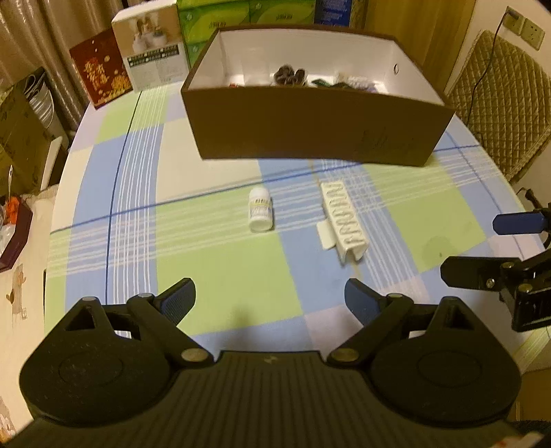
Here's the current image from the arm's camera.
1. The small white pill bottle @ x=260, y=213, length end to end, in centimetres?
about 5.4 centimetres
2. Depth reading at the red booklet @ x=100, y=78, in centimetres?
about 37.5 centimetres
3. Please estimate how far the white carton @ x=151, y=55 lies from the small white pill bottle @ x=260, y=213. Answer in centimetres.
about 40.0 centimetres
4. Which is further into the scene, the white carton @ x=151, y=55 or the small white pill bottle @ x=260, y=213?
the white carton
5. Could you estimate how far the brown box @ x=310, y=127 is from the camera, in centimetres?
about 29.0 centimetres
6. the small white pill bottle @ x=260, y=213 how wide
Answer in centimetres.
about 2.6 centimetres
